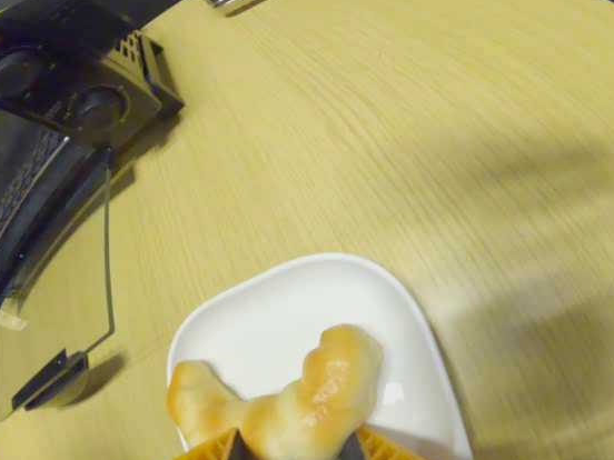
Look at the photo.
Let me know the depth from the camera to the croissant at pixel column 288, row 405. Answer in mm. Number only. 115
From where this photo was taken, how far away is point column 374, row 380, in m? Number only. 0.118
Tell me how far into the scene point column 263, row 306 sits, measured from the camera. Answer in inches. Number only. 6.1
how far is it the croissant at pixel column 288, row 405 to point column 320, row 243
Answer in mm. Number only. 80
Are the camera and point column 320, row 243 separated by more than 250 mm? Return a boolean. False
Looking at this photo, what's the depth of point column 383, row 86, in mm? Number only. 180
